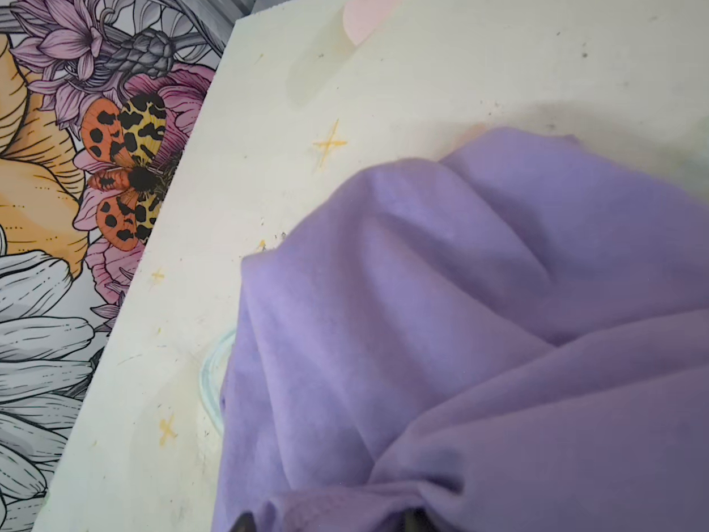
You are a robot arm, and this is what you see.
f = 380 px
camera distance: pixel (x=667, y=112) less than the table at (x=326, y=102)? -> Yes.
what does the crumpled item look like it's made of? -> It looks like soft fabric.
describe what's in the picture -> A crumpled purple cloth lies on a marked-up white surface, next to a floral pattern with an orange and yellow winged insect on the left.
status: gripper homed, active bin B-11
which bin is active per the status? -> Bin B-11
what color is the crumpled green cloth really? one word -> Purple
